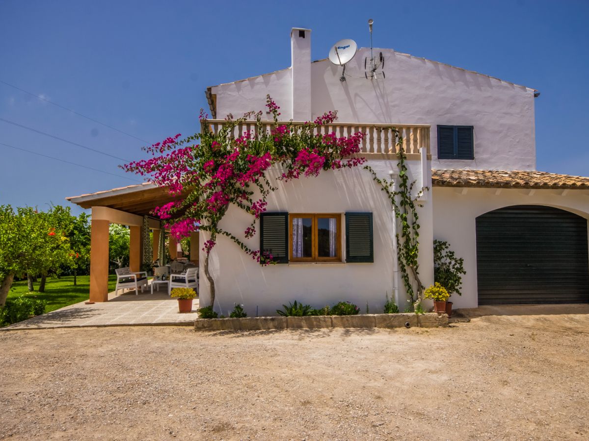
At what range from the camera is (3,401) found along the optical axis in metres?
4.25

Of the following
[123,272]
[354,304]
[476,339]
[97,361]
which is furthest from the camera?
[123,272]

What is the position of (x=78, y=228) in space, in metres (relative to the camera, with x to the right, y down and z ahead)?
(-11.04, 0.39, 19.74)

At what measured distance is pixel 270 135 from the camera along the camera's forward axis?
8.37 meters

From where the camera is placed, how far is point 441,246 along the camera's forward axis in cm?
919

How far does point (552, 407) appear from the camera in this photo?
3940 millimetres

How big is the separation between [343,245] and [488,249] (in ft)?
13.5

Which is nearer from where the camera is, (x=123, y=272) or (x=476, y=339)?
(x=476, y=339)

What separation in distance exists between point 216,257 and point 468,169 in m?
8.07

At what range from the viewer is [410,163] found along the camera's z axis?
8.71m

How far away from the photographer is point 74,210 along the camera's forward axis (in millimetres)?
20135

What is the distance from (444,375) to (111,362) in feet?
15.2

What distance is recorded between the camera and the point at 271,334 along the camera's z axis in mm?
7229

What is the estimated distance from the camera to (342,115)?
39.2ft

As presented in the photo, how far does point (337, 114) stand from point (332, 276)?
5678 millimetres

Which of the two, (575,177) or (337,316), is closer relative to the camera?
(337,316)

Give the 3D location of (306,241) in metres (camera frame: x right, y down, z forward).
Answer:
(0.26, 0.48, 8.53)

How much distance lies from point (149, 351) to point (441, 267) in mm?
6553

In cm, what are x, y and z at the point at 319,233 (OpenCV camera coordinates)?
(56, 30, 858)

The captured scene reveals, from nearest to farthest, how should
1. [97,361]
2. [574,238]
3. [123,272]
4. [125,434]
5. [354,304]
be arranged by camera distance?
[125,434]
[97,361]
[354,304]
[574,238]
[123,272]

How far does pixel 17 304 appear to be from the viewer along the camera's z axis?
8.87 meters

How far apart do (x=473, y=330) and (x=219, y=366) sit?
511 centimetres

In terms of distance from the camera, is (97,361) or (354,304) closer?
(97,361)
